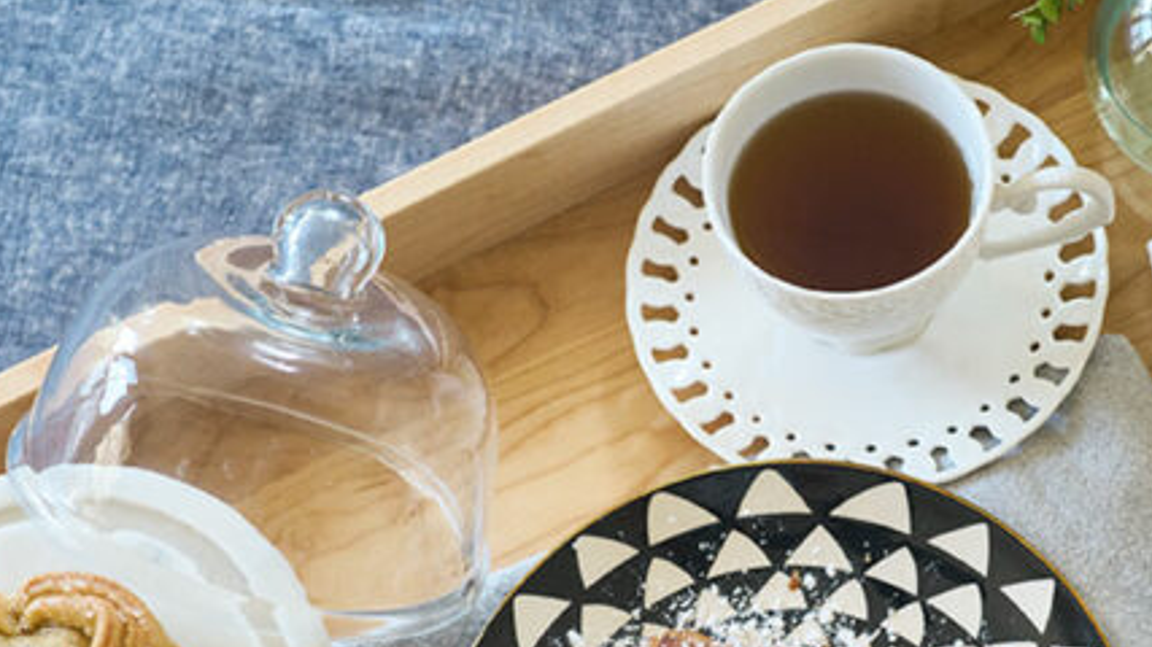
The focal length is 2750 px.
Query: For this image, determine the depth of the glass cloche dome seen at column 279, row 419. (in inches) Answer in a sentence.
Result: From where the picture was taken, the glass cloche dome seen at column 279, row 419 is about 33.4 inches away.
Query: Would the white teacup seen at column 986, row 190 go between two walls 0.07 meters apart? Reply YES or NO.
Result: NO
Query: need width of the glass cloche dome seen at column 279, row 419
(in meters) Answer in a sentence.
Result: The glass cloche dome seen at column 279, row 419 measures 0.136 meters across.
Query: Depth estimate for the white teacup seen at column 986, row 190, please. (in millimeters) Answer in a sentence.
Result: The white teacup seen at column 986, row 190 sits 810 millimeters from the camera.
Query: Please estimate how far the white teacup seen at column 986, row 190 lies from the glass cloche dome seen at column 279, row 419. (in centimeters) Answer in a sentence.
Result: The direct distance between the white teacup seen at column 986, row 190 and the glass cloche dome seen at column 279, row 419 works out to 22.8 centimeters.
